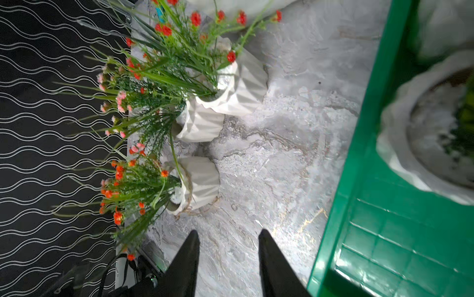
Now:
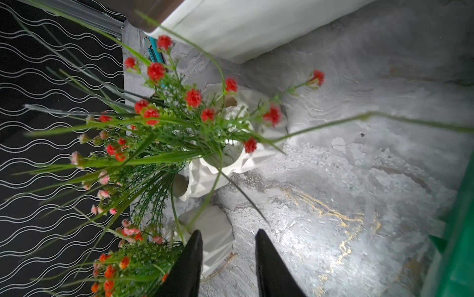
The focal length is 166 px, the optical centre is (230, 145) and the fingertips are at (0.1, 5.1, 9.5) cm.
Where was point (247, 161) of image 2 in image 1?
[232, 95]
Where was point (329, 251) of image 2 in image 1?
[292, 178]
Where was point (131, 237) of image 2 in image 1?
[137, 153]
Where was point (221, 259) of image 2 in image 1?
[207, 196]
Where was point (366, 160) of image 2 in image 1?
[321, 101]
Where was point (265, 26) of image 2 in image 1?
out of view
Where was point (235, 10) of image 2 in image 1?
out of view
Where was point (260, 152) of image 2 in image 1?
[243, 91]
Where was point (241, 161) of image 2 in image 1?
[227, 93]
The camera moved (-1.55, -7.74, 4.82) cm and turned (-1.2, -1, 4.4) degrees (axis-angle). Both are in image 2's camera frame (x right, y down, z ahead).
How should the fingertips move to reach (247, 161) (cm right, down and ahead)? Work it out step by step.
In image 1: (232, 95)
Lens distortion: small, but non-square pixels can throw off triangulation
Depth by eye ≈ 15.9 cm
Right of the camera = (x - centre x) × depth / focal length = (247 - 230) × 15.9 / 166 = 1.6 cm
Down from the camera = (y - centre y) × depth / focal length = (161 - 145) × 15.9 / 166 = 1.5 cm
From the fingertips = (right, down, depth) - fingertips = (1.6, 1.5, 15.9) - (0.1, 5.1, 9.5) = (1.5, -3.6, 6.4) cm
Is that point where the fingertips would close? no
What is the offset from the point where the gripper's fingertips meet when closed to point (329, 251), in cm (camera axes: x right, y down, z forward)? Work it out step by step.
In image 1: (292, 178)
Lens distortion: small
Corrected for the turn = (292, 178) rotated by (1.2, 1, -4.4) degrees = (297, 170)
Disparity in y = 170 - 251 = -81 px
Pixels from centre = 170 - 145 = 25 px
Depth = (focal length × move down - pixels from centre × move ahead) / disparity = (166 × (-7.74) - 25 × 4.82) / (-81) = (-1284.84 - 120.5) / (-81) = -1405.34 / (-81) = 17.3 cm
Right of the camera ≈ 10.3 cm
Down from the camera ≈ 10.2 cm
From the fingertips = (right, down, depth) - fingertips = (10.3, 10.2, 17.3) - (0.1, 5.1, 9.5) = (10.2, 5.1, 7.8) cm
Is that point where the fingertips would close? no
